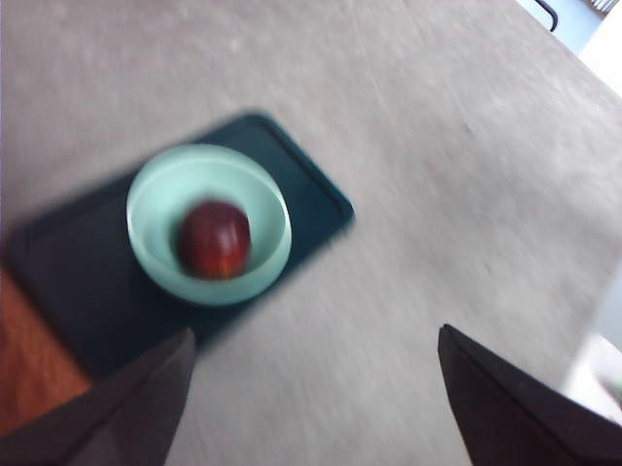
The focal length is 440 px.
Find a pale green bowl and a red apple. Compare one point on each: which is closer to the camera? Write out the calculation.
Pale green bowl: at (187, 175), depth ≈ 37.1 cm
Red apple: at (215, 232), depth ≈ 33.6 cm
Compare the depths: 33.6 < 37.1
Closer to the camera: red apple
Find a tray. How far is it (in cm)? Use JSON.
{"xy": [72, 261], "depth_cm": 34.5}
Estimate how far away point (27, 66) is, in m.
0.415
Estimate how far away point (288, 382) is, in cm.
36.0
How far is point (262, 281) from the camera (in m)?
0.349
